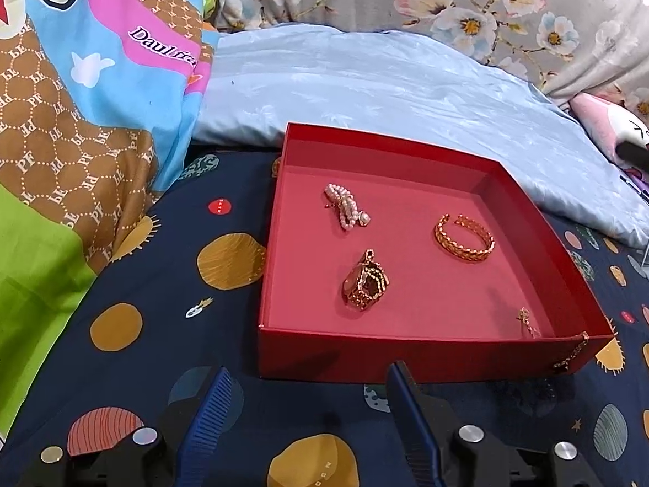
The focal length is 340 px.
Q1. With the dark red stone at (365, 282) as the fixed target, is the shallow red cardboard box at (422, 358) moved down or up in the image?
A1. Up.

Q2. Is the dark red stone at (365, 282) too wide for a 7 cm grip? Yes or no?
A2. No.

